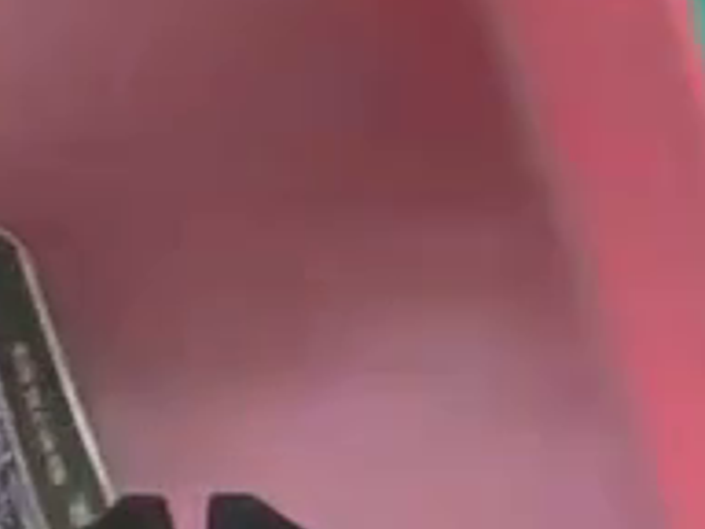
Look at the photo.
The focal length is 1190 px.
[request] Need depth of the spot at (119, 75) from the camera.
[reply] The spot at (119, 75) is at a depth of 7.2 in.
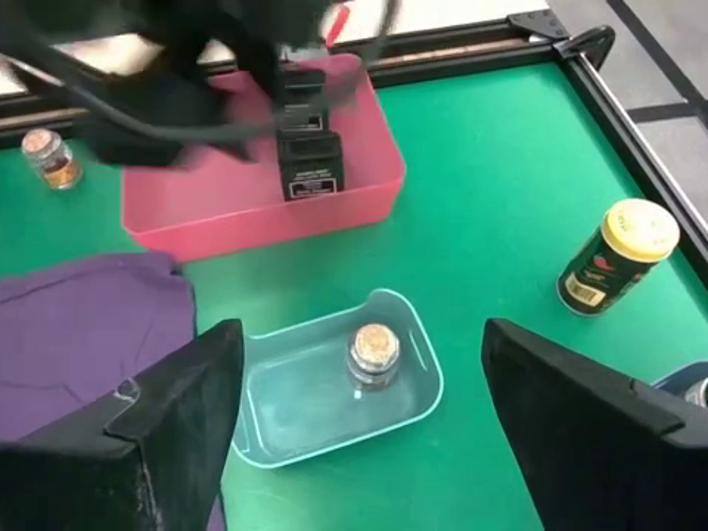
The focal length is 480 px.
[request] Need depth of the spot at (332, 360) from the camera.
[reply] The spot at (332, 360) is at a depth of 16.1 in.
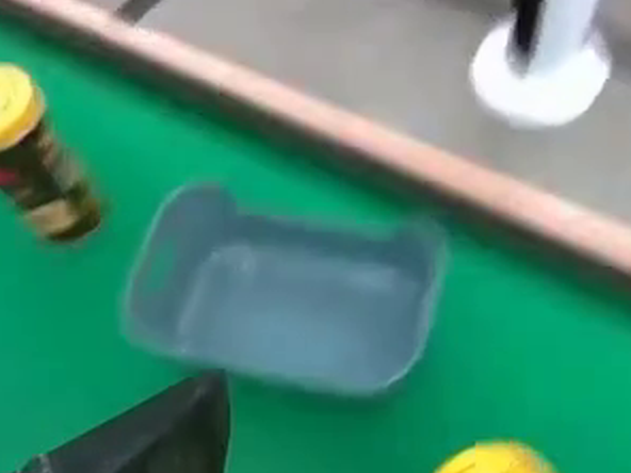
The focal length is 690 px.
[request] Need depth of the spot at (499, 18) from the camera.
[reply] The spot at (499, 18) is at a depth of 66.8 in.
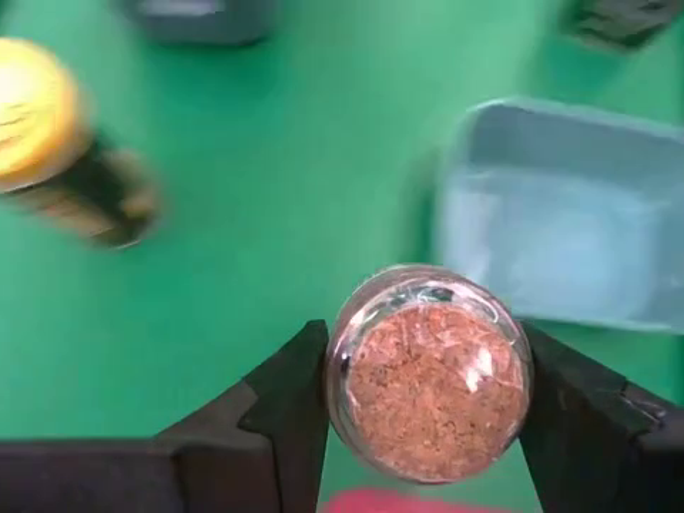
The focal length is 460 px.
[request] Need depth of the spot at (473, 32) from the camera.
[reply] The spot at (473, 32) is at a depth of 11.9 in.
